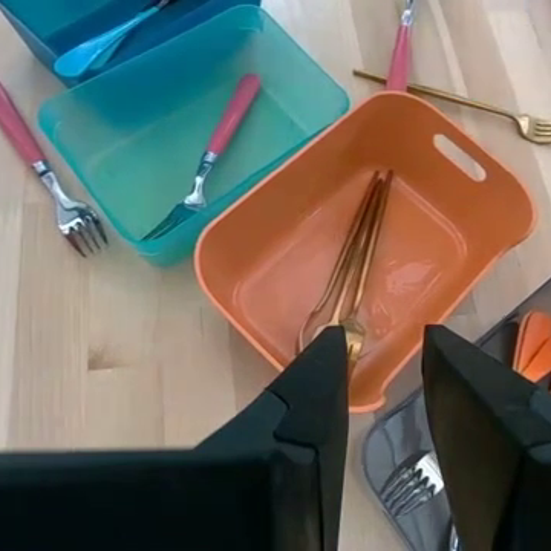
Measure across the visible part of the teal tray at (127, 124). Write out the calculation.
Physical size ~ 19.0 cm
Edges: (95, 198), (280, 28)
Size in pixels = sqrt((280 - 95)**2 + (198 - 28)**2) = 251 px
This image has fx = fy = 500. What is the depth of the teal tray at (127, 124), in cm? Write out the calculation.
Depth = focal length * physical size / size in pixels = 500 * 19.0 / 251 = 37.8 cm
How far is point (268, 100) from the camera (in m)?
0.425
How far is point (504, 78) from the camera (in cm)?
47.4
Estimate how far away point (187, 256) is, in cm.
35.9
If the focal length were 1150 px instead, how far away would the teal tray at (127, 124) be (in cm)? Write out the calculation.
Depth = focal length * physical size / size in pixels = 1150 * 19.0 / 251 = 87.1 cm
